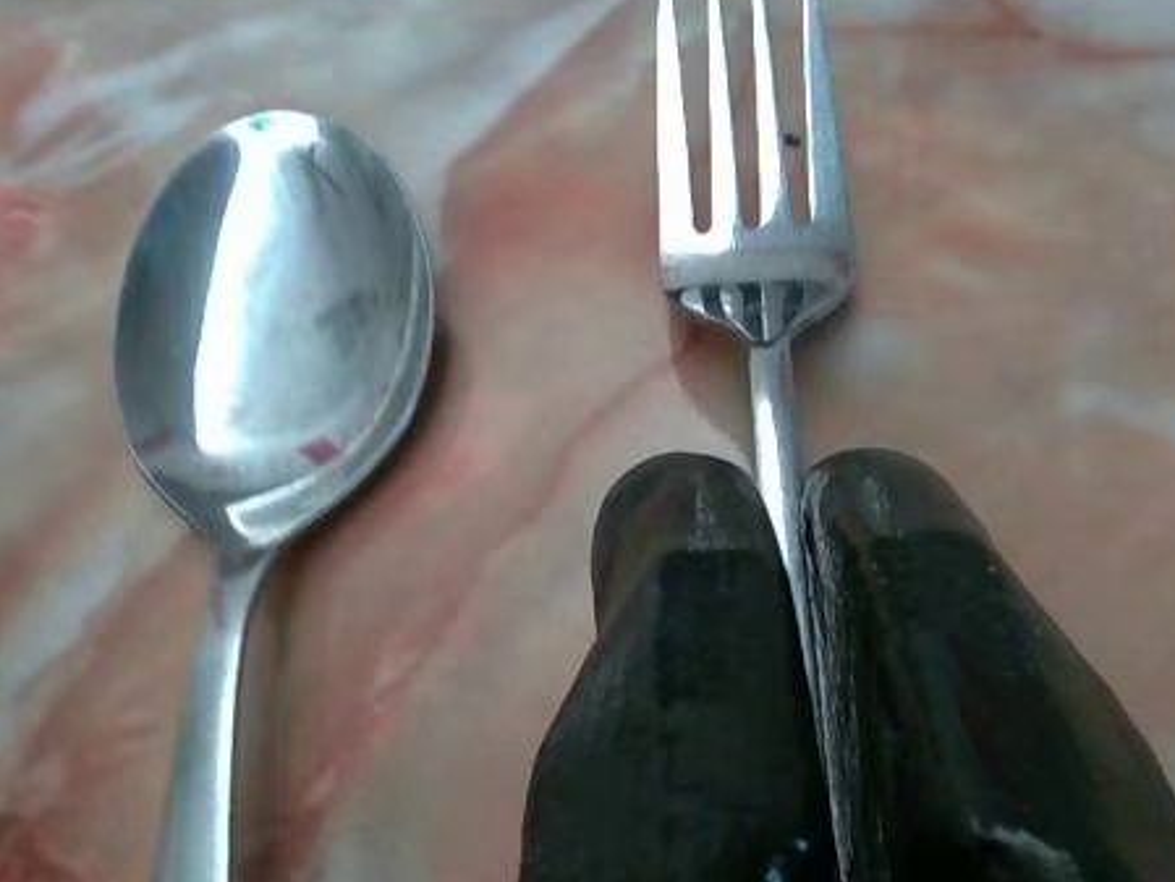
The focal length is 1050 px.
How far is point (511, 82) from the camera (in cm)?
17.5
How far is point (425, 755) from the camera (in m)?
0.11
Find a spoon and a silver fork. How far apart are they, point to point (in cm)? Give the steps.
Spoon: at (273, 338), depth ~ 12.5 cm
Silver fork: at (768, 278), depth ~ 12.7 cm
Offset in the image plane ~ 6.0 cm
Depth offset = 12.7 - 12.5 = 0.2 cm
Distance = sqrt(offset in the image plane**2 + depth offset**2) = sqrt(6.0**2 + 0.2**2) = 6.0 cm
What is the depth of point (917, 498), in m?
0.08
